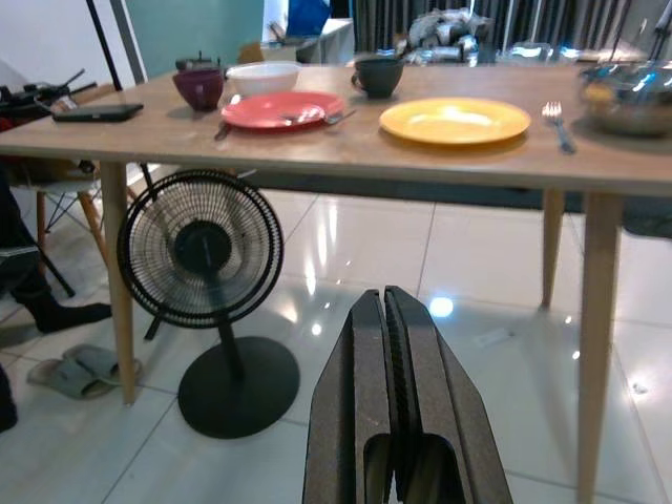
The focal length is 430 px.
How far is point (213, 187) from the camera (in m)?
0.850
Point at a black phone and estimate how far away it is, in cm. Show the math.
Pixel: (120, 112)
Endpoints: (52, 115), (136, 111)
Size in the image = √((136 - 52)² + (115 - 111)²) = 84 px
Actual size ≈ 17.3 cm
Distance from the camera = focal length × actual size / size in the image = 430 × 17.3 / 84 = 88.6 cm
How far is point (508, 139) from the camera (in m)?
0.607
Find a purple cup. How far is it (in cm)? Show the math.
Pixel: (200, 86)
Endpoints: (179, 90), (222, 90)
Size in the image = 222 - 179 = 43 px
Actual size ≈ 7.8 cm
Distance from the camera = focal length × actual size / size in the image = 430 × 7.8 / 43 = 78.0 cm
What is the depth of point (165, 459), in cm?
101.5
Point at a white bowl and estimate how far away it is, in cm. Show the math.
Pixel: (274, 76)
Endpoints: (232, 82), (298, 73)
Size in the image = √((298 - 232)² + (82 - 73)²) = 67 px
Actual size ≈ 13.5 cm
Distance from the camera = focal length × actual size / size in the image = 430 × 13.5 / 67 = 86.6 cm
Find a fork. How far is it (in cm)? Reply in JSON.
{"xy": [551, 110], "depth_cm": 68.6}
